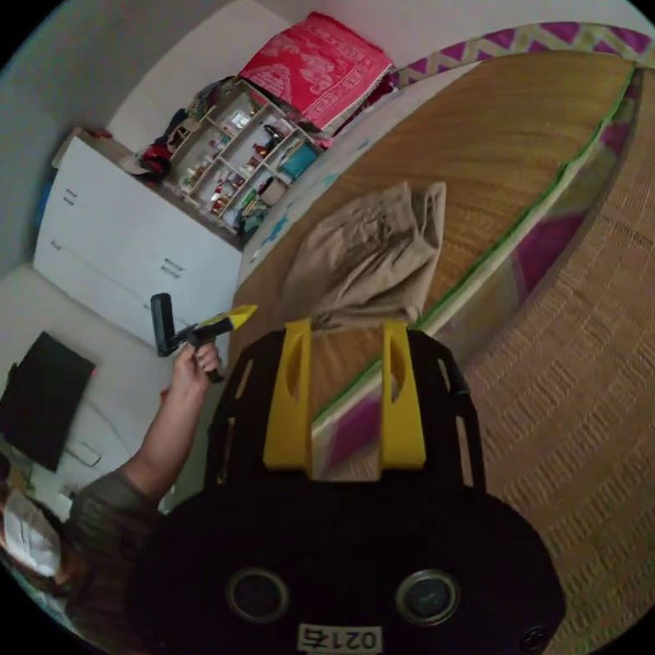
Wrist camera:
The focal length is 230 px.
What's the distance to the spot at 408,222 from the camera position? 45.5 cm
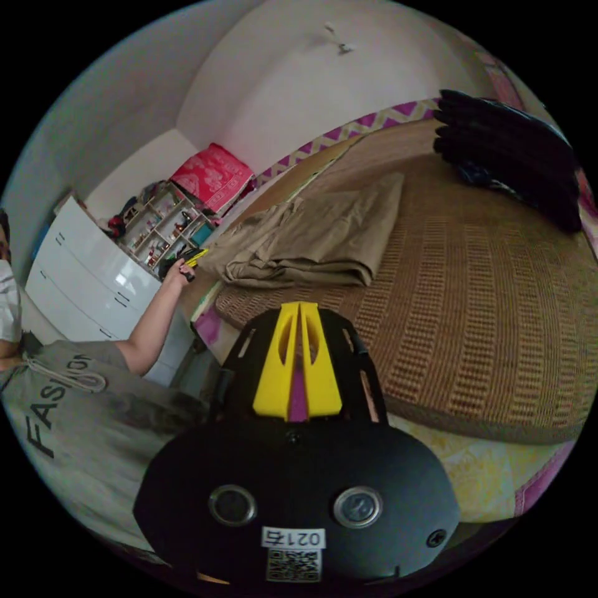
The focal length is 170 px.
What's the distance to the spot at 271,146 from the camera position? 195.4 cm
